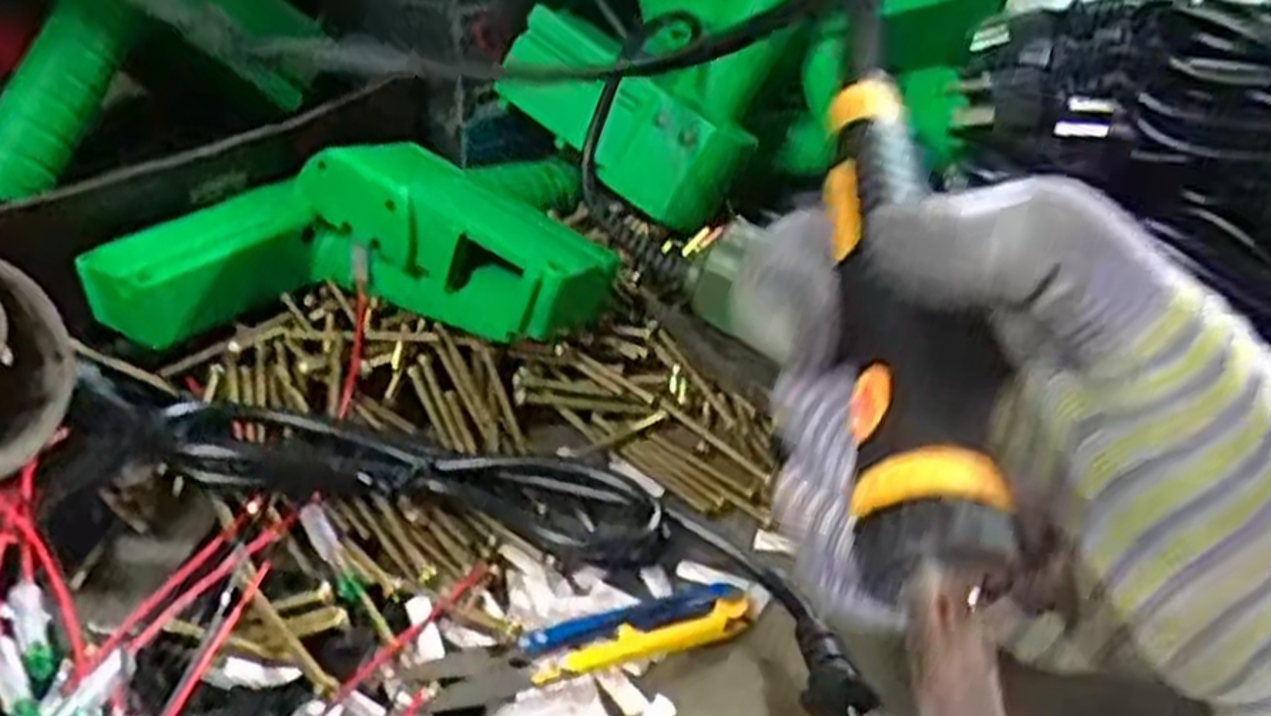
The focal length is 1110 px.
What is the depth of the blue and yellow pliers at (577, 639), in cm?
30.5
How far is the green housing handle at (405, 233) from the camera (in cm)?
41.5
